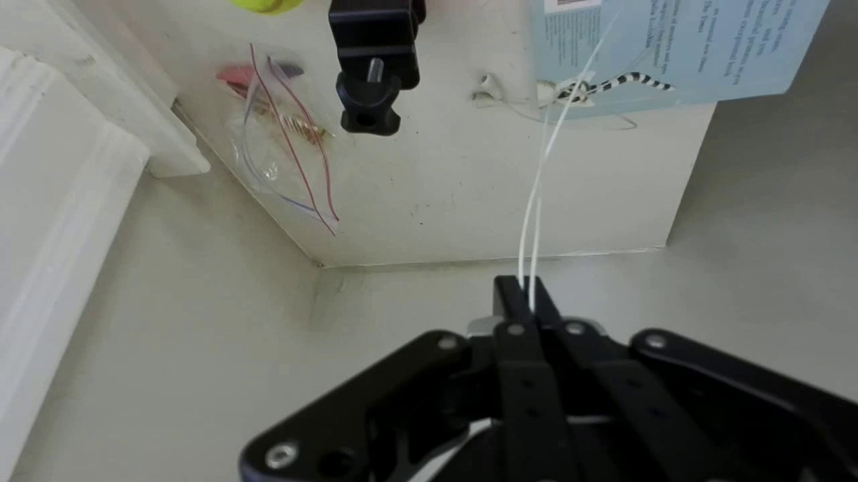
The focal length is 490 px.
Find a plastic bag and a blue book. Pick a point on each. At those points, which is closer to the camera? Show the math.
Plastic bag: at (284, 139), depth ~ 46.7 cm
Blue book: at (692, 51), depth ~ 35.3 cm
Comparison: 35.3 < 46.7
Closer to the camera: blue book
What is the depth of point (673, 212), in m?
0.551
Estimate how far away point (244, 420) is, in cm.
50.6
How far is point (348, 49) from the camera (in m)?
0.294
